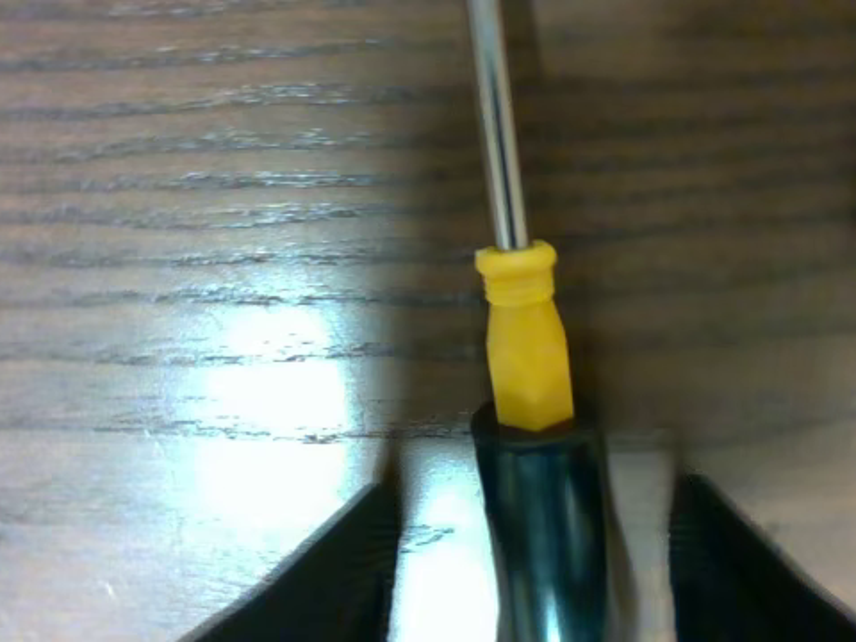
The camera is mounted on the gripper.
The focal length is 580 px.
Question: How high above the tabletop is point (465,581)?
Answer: 0.000 m

